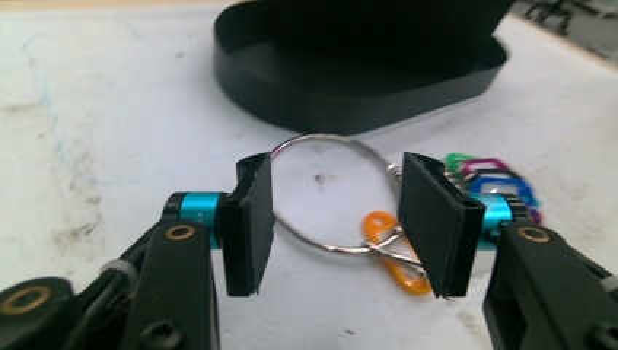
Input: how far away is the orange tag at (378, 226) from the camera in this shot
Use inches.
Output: ~6.7 in
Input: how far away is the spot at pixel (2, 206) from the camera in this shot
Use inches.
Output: ~5.5 in
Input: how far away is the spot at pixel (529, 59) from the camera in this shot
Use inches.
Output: ~15.6 in
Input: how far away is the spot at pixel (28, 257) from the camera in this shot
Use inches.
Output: ~5.0 in
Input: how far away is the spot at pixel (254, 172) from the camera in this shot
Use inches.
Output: ~3.6 in
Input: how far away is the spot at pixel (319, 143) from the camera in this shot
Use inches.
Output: ~8.3 in
